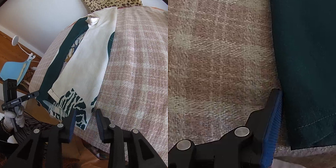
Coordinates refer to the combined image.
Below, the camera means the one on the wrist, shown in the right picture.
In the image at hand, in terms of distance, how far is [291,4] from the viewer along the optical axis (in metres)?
0.14

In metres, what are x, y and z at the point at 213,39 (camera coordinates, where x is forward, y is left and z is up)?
(0.125, 0.026, 0.028)

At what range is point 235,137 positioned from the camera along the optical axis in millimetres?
82

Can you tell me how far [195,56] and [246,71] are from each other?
0.112 ft

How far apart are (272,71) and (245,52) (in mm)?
21

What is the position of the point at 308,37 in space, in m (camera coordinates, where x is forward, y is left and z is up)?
(0.139, -0.041, 0.034)

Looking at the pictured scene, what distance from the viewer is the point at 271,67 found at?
0.13 meters

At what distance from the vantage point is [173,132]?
0.355 feet

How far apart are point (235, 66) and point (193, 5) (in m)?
0.05

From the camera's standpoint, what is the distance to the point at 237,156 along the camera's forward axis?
7.2cm

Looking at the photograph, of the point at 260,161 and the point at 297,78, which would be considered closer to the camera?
the point at 260,161

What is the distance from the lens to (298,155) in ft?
0.44

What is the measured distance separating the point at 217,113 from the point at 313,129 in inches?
2.39

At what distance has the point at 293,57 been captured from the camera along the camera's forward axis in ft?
0.42

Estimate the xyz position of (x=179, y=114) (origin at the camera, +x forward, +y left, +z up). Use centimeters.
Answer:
(11.1, 4.3, -1.9)

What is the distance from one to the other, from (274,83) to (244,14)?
2.04 inches

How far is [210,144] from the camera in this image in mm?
83

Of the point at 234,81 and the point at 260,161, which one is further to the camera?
the point at 234,81

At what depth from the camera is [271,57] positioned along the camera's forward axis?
136 millimetres

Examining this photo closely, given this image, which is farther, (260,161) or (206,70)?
(206,70)

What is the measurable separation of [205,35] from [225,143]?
0.07 metres
